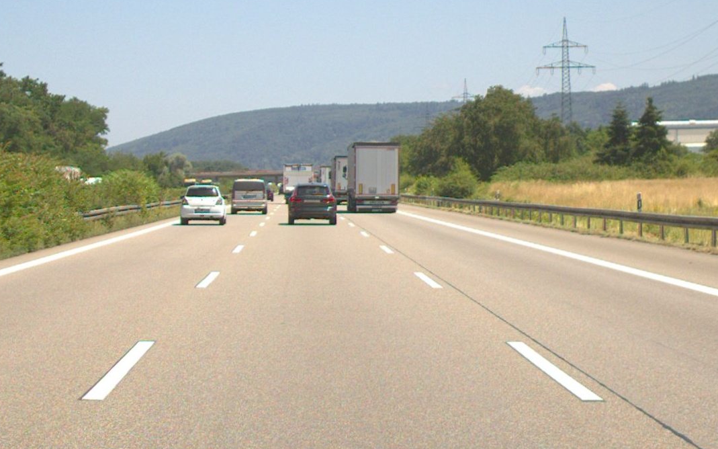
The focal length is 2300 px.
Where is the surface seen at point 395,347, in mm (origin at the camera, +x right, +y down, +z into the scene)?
(337, 1140, 21613)

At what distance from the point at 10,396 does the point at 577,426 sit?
4.25 metres

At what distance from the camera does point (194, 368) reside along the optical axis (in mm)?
18996

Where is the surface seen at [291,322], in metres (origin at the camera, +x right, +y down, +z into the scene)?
(-0.74, 1.07, 25.23)

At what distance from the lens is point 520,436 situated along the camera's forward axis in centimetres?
1392

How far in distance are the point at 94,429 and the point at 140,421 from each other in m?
0.55

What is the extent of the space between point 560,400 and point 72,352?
5.79 meters

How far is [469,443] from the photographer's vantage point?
1367 cm

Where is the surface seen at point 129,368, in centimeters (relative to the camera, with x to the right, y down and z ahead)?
(-189, 117, 1888)

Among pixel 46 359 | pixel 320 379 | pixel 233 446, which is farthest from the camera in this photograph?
pixel 46 359

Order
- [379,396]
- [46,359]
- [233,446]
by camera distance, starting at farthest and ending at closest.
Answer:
[46,359], [379,396], [233,446]

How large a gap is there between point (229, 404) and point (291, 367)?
3233 millimetres

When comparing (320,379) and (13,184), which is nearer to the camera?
(320,379)

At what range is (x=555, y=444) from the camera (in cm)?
1364

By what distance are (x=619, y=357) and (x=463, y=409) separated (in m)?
5.15

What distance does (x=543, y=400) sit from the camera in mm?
16254

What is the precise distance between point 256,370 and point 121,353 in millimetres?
2240

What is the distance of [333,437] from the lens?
13.9m

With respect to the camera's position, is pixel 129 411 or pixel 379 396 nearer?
pixel 129 411

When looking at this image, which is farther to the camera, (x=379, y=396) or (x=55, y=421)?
(x=379, y=396)

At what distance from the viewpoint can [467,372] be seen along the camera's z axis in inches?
732

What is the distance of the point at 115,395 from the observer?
1650 cm

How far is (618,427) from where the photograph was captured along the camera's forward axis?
14547mm
